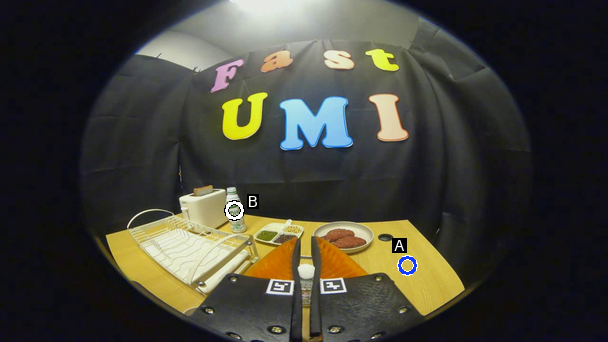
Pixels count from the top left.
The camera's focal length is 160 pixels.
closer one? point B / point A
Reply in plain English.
Point A is nearer.
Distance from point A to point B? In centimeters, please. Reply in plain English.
I'd say 58.9 centimetres.
